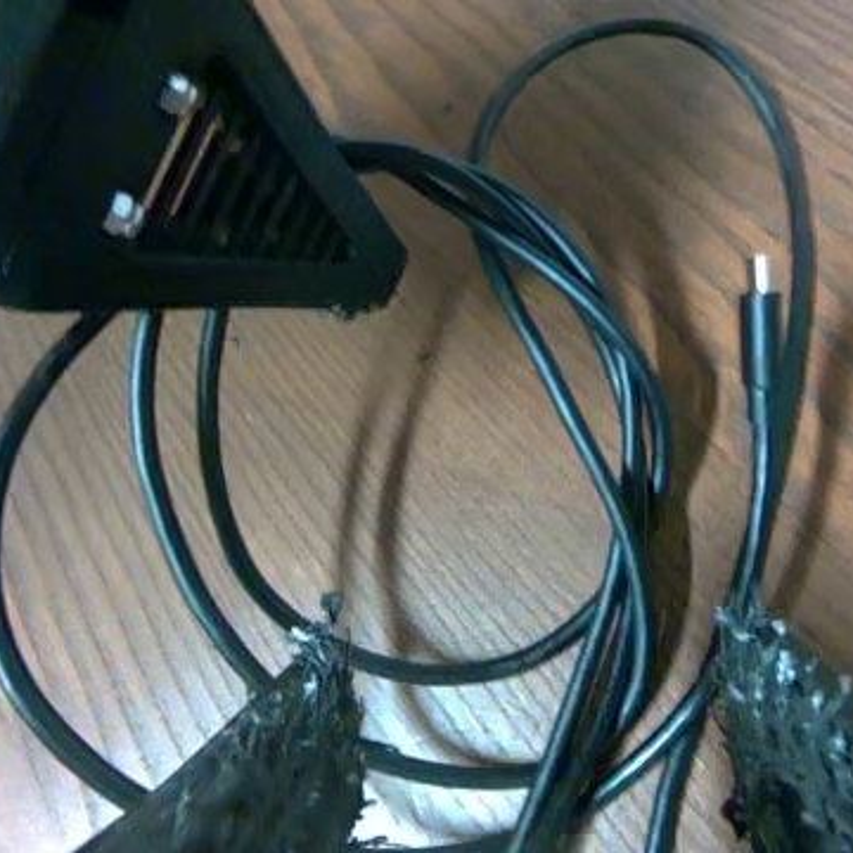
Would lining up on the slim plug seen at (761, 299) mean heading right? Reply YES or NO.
YES
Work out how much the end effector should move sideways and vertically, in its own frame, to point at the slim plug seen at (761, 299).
Shift 56 mm right and 24 mm up.
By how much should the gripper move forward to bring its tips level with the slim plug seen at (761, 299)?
98 mm from the fingertips.
